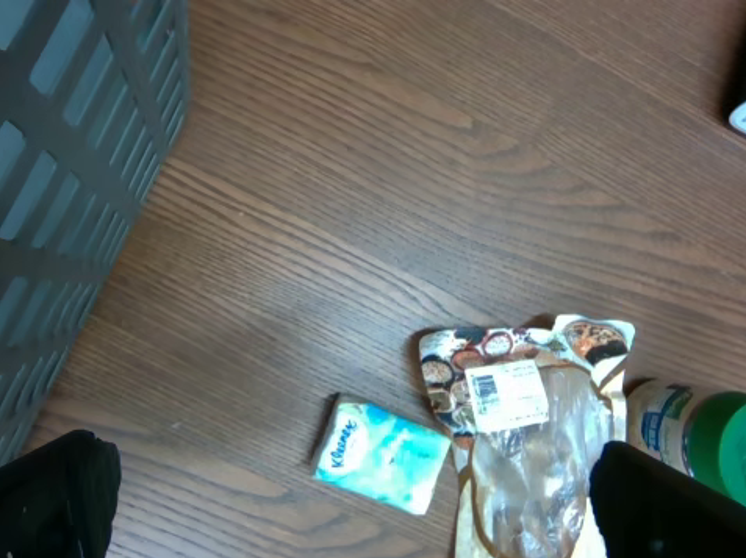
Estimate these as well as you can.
Which should a helper touch first if told to work through the objects from right to left in this photo, the green-lidded jar at (731, 436) or the glossy teal tissue pack at (380, 455)?
[1] the green-lidded jar
[2] the glossy teal tissue pack
[1]
If the glossy teal tissue pack at (380, 455) stays put and the green-lidded jar at (731, 436) is nudged so they touch, which way is the green-lidded jar at (731, 436) nudged, right or left, as the camera sees it?
[1] left
[2] right
[1]
To push the grey basket at (19, 94) off the farther of the photo's left and right edges, which side of it do I poke, right or left?
[1] left
[2] right
[1]
Would nudging the camera leftward bring the grey basket at (19, 94) closer to the middle of the view?
[1] no
[2] yes
[2]
